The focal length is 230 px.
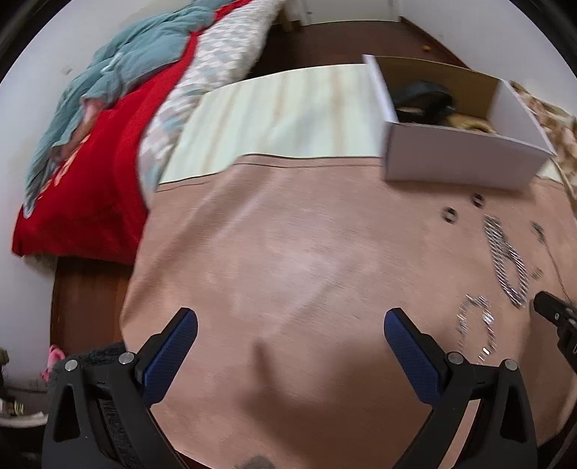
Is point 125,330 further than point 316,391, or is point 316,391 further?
point 125,330

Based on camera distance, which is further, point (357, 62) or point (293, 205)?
point (357, 62)

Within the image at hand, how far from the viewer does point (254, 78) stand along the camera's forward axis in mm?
324

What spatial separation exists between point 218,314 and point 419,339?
0.520ft

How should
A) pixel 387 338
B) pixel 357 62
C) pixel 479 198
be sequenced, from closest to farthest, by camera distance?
pixel 387 338 → pixel 479 198 → pixel 357 62

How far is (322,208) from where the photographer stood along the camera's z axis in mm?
198

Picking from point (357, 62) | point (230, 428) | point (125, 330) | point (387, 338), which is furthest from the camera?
point (357, 62)

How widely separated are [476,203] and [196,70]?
0.533 metres

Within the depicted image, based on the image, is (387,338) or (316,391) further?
(316,391)

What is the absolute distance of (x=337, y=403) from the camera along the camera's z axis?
0.438 ft

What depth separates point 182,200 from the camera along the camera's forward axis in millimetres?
245

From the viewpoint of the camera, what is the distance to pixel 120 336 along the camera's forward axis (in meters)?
0.731

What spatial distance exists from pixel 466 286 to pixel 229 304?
200 millimetres

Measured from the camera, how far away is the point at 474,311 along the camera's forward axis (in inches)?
5.13

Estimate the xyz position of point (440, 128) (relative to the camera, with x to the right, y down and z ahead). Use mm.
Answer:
(105, -74, 120)

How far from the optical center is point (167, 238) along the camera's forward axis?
0.223 meters

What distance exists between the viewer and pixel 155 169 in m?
0.277

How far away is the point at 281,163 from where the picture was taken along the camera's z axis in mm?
224

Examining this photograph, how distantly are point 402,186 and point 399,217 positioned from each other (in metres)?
0.033

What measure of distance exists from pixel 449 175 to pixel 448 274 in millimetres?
88

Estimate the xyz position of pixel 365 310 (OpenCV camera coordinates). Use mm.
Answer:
(58, 56, 157)

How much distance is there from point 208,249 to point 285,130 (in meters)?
0.151

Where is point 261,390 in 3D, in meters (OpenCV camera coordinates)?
(-0.022, 0.123, 0.150)
